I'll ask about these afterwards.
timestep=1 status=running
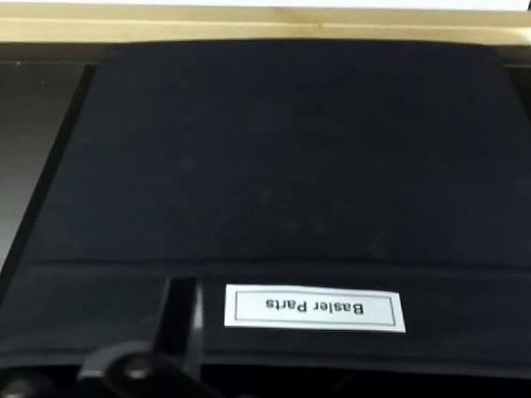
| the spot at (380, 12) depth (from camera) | 61 centimeters |
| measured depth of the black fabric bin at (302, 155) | 45 centimeters |
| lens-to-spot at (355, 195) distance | 42 centimeters |
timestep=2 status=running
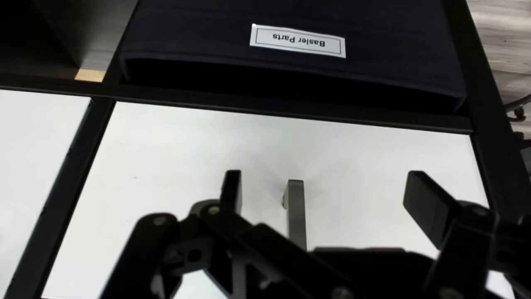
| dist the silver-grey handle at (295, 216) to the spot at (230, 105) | 13 centimeters |
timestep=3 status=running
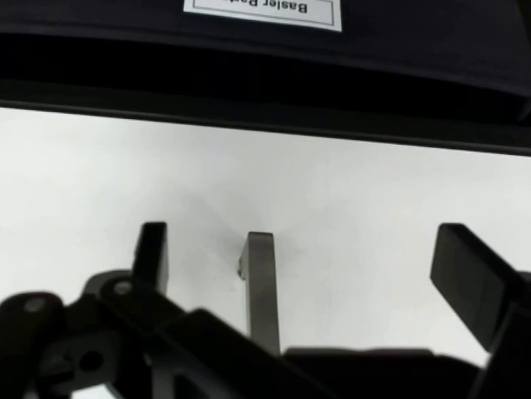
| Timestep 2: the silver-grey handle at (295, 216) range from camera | 21 centimeters |
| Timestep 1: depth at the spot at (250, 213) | 40 centimeters |
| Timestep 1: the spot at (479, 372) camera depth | 33 centimeters |
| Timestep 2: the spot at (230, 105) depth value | 28 centimeters |
